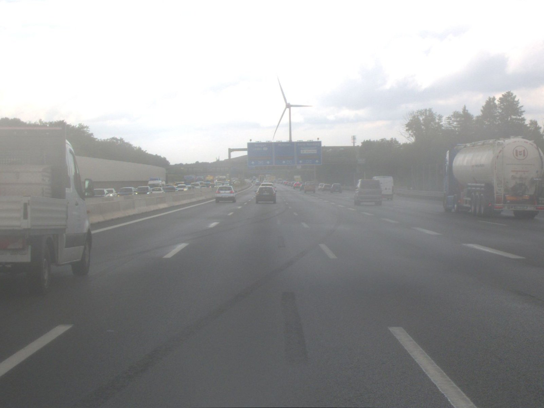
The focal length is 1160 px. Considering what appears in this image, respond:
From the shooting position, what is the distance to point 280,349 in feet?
36.4

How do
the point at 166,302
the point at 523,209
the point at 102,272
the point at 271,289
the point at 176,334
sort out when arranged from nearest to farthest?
the point at 176,334
the point at 166,302
the point at 271,289
the point at 102,272
the point at 523,209

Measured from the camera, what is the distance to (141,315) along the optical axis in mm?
13646

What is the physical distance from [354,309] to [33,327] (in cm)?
413

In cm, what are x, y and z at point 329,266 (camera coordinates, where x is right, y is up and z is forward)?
(108, -117, 2201)

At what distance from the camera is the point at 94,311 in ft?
46.6

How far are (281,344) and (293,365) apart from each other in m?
1.29

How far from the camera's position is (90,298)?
15.7 meters

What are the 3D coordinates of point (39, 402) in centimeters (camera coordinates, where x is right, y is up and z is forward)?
(-164, -138, 821)

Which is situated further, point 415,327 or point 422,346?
point 415,327

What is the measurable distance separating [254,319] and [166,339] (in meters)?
1.90

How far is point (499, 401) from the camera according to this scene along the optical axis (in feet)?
27.1

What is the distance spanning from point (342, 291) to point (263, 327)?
14.6ft

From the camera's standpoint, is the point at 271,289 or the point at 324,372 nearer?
the point at 324,372

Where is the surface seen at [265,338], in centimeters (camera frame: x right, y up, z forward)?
(-6, -132, 1154)

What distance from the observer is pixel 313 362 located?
33.1 feet

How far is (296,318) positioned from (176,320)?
1398mm

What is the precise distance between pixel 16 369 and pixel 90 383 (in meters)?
0.98

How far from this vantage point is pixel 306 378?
30.7ft

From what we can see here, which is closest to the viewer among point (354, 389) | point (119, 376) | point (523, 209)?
point (354, 389)

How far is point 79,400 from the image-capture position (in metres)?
8.39

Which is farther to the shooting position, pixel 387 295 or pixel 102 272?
pixel 102 272

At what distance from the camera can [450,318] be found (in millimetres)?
13339
